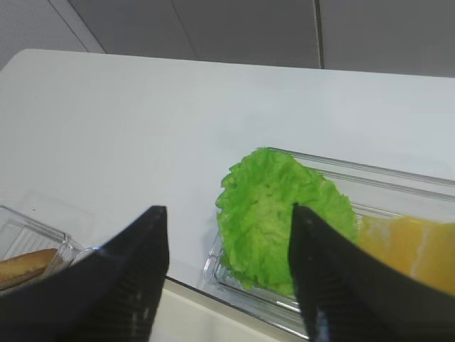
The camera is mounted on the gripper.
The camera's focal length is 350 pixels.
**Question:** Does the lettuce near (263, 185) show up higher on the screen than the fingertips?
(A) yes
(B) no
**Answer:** (A)

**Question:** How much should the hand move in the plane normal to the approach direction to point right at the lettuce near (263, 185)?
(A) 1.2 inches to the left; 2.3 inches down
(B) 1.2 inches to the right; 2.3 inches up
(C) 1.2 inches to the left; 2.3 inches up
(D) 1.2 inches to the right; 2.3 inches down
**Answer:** (D)

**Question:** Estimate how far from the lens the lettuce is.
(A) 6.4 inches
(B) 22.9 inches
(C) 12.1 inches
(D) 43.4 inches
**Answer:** (C)

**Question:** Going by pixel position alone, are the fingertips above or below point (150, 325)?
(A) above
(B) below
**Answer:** (A)

